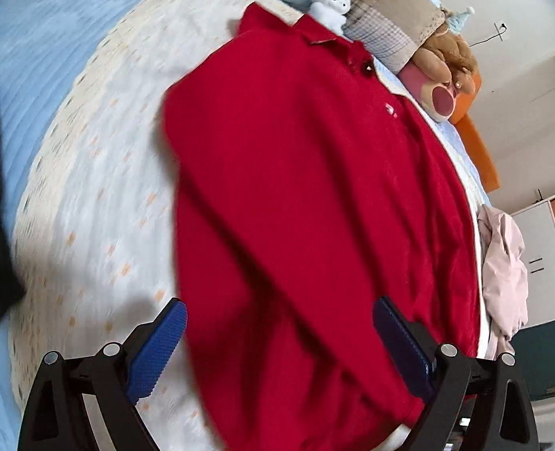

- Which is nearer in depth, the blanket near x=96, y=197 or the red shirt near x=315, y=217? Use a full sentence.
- For the blanket near x=96, y=197 versus the red shirt near x=315, y=217, closer to the camera is the blanket.
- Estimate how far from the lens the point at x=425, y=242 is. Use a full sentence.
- The z-distance from the camera to the point at x=425, y=242 is 0.271 m.
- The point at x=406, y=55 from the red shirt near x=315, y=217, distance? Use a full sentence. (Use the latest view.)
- The segment joining the point at x=406, y=55 and the red shirt near x=315, y=217 has a length of 0.834 m.
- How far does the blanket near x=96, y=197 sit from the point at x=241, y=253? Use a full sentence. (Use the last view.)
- The estimated distance from the blanket near x=96, y=197 to the point at x=241, y=253 is 0.115 m.
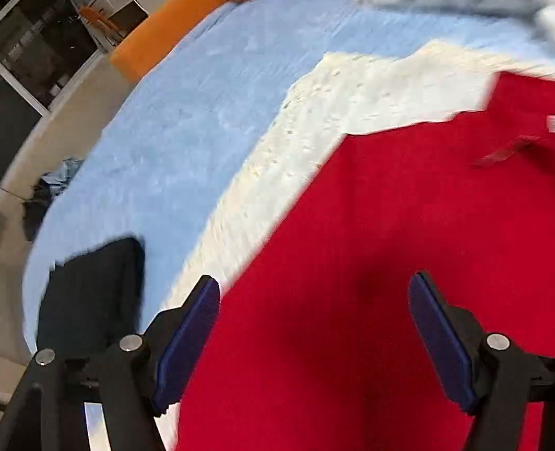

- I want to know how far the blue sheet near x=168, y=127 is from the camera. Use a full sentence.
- The distance between the lens and the blue sheet near x=168, y=127 is 0.585 m.
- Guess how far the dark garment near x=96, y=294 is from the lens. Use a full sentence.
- The estimated depth of the dark garment near x=96, y=294 from the camera is 0.397 m.
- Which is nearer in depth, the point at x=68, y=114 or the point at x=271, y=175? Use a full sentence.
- Of the two, the point at x=68, y=114 and the point at x=271, y=175, the one nearest the camera is the point at x=271, y=175.
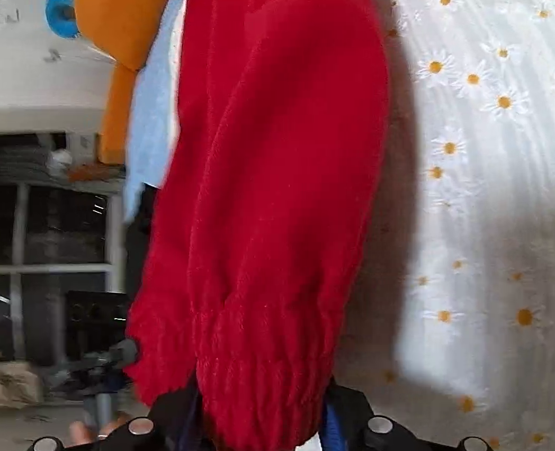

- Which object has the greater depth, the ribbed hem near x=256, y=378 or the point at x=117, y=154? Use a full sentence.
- As for the ribbed hem near x=256, y=378 and the point at x=117, y=154, the farther away is the point at x=117, y=154.
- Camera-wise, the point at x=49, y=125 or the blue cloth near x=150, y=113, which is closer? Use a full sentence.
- Between the point at x=49, y=125 and the blue cloth near x=150, y=113, the lens is nearest to the blue cloth near x=150, y=113.
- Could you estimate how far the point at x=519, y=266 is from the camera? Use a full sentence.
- From the lens, the point at x=519, y=266 is about 0.097 m away.
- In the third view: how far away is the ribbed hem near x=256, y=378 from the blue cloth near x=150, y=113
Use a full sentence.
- The blue cloth near x=150, y=113 and the ribbed hem near x=256, y=378 are 1.008 m apart.
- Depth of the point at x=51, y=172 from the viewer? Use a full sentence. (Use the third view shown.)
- The camera's distance to the point at x=51, y=172 comes out to 2.377 m.
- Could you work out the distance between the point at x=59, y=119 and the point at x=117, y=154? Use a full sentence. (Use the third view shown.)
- Measured in 3D, the distance from the point at x=59, y=119 to the point at x=117, y=154 is 0.605 m.
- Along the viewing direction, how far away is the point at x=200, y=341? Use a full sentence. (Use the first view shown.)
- The point at x=200, y=341 lies at roughly 0.139 m from the camera.
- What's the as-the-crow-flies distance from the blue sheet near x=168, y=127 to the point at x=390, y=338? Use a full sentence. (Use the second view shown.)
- Between the blue sheet near x=168, y=127 and the point at x=390, y=338, the distance is 0.546 m.
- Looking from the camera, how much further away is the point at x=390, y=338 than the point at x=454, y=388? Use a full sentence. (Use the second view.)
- Relative to the camera, the point at x=390, y=338 is deeper than the point at x=454, y=388 by 0.164 m.
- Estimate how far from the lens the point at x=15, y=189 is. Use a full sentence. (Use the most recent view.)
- The camera's distance to the point at x=15, y=189 comes out to 2.260 m.
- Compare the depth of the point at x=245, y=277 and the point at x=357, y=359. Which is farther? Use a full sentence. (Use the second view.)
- For the point at x=245, y=277 versus the point at x=357, y=359, the deeper object is the point at x=245, y=277.
